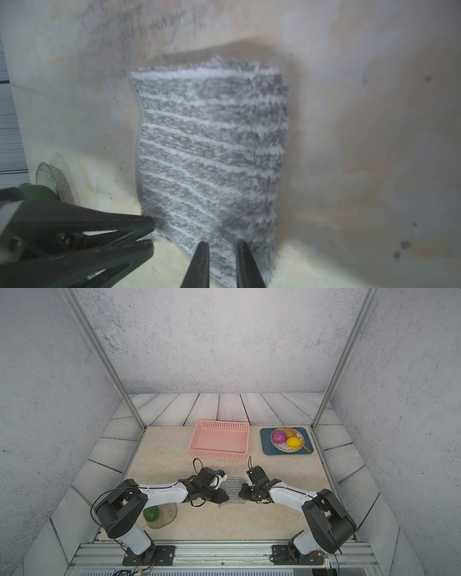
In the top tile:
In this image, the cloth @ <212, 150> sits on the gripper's left.
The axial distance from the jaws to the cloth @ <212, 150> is 1.0 inches.
